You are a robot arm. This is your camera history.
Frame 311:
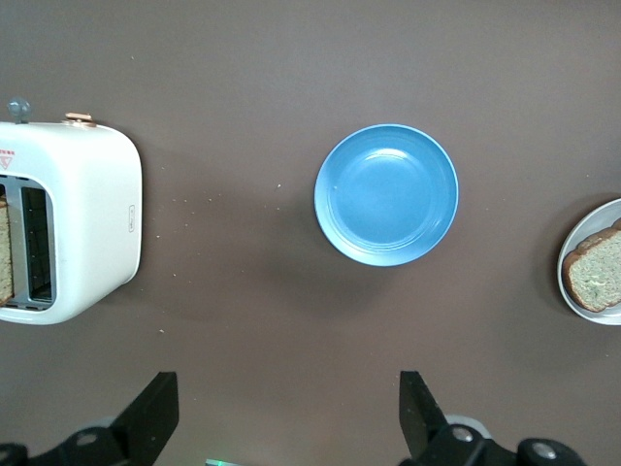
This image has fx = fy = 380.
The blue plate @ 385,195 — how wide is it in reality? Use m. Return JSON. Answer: {"value_m": 0.198}
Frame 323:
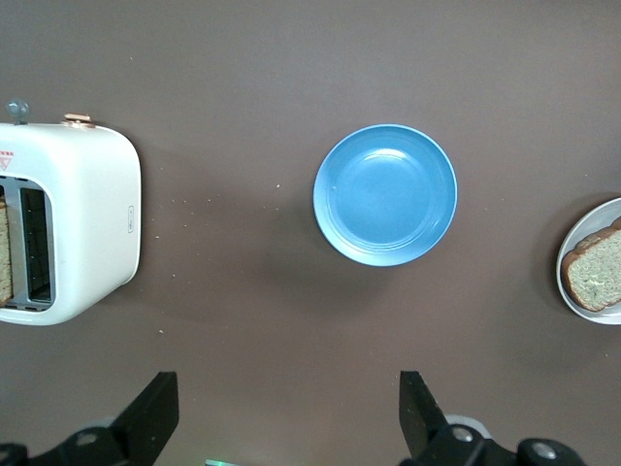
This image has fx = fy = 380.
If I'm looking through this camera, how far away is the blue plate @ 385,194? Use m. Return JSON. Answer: {"value_m": 0.539}
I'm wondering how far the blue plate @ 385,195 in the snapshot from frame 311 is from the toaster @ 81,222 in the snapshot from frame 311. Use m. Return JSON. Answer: {"value_m": 0.382}
